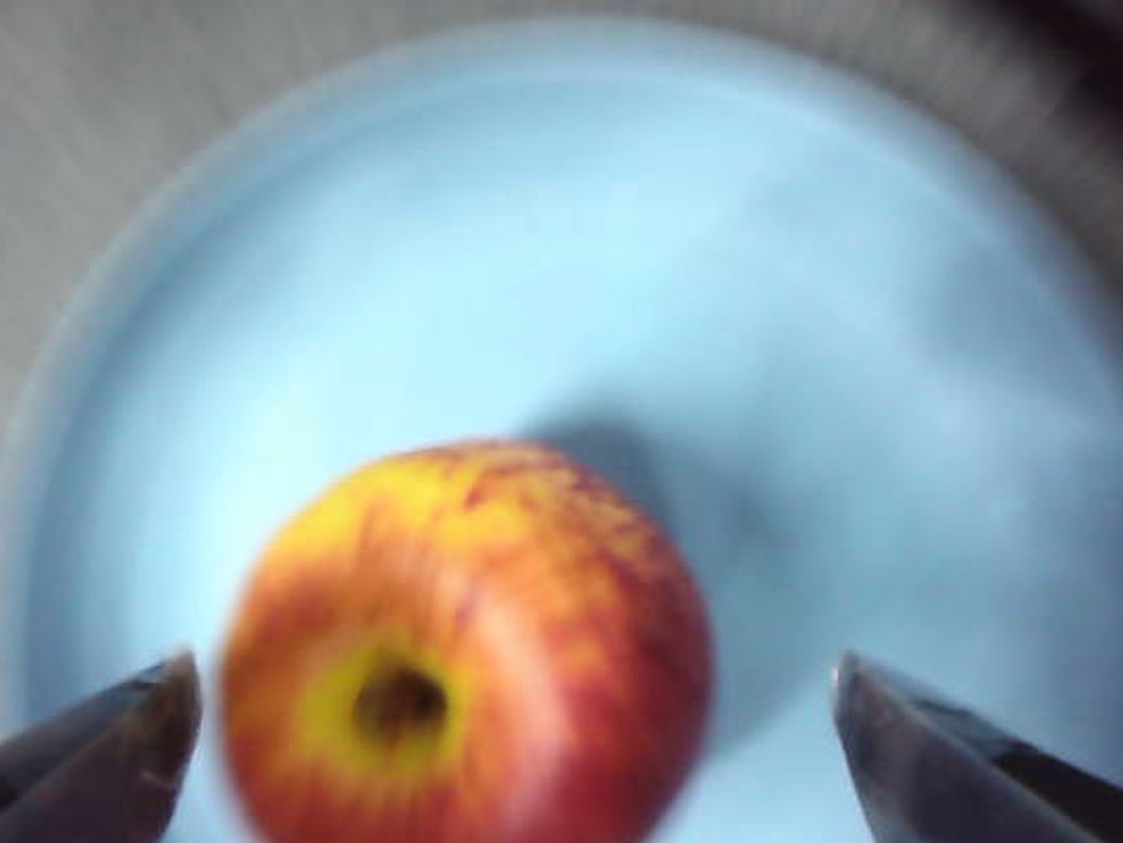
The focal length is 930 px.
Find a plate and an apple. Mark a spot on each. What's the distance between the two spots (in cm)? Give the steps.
Plate: at (664, 250), depth: about 16.6 cm
Apple: at (466, 675), depth: about 10.7 cm
Offset in the image plane: about 7.1 cm
Depth offset = 16.6 - 10.7 = 5.9 cm
Distance = sqrt(offset in the image plane^2 + depth offset^2) = sqrt(7.1^2 + 5.9^2) = 9.2 cm
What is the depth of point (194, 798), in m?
0.18
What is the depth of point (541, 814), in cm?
10.7
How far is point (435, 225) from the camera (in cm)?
17.2
